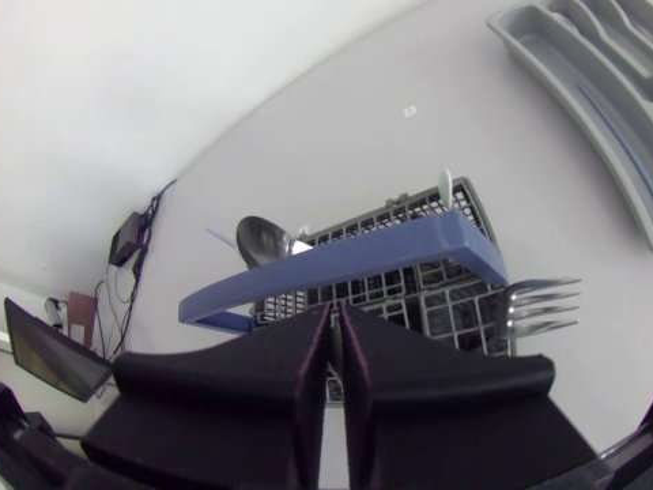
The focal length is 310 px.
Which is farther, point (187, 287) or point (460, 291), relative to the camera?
point (187, 287)

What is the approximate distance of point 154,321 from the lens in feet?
2.256

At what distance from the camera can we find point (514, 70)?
0.314 meters

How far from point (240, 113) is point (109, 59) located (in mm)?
363

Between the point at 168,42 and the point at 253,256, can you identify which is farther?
the point at 168,42

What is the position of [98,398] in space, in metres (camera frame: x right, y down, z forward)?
(-0.964, 0.658, 0.922)

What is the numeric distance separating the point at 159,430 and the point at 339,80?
594mm

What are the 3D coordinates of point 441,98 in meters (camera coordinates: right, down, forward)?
(0.160, -0.203, 0.376)

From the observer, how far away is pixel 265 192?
54.3cm

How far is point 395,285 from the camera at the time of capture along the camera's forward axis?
0.698ft

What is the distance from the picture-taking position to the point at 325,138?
1.610ft

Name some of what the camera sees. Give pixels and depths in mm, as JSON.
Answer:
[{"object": "spoon", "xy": [263, 242], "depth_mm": 168}, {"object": "blue handle", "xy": [365, 266], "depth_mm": 123}]

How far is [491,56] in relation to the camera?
341mm

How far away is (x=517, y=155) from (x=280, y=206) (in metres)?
0.363

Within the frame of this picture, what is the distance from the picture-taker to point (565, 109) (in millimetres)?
253

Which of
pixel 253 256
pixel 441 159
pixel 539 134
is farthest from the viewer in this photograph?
pixel 441 159

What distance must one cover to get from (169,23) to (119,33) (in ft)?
0.392

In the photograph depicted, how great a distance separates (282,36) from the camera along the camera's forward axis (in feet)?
1.710
